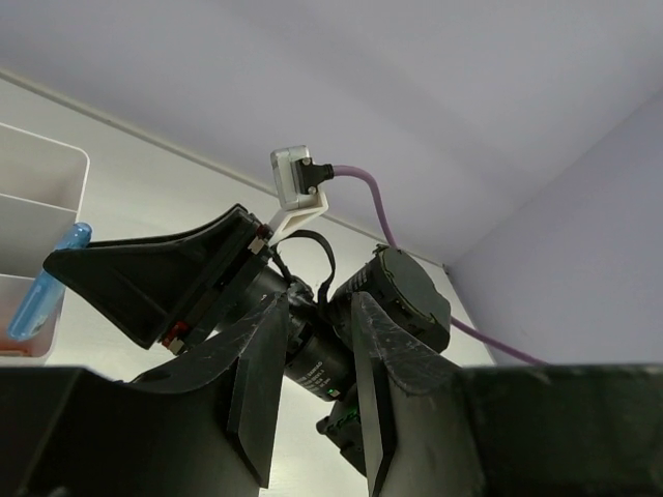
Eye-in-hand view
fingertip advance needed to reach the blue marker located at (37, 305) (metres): 0.048
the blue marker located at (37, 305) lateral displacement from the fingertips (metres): left: 0.174
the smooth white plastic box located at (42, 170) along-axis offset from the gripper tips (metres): 0.164
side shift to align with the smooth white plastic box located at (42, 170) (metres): left: 0.218
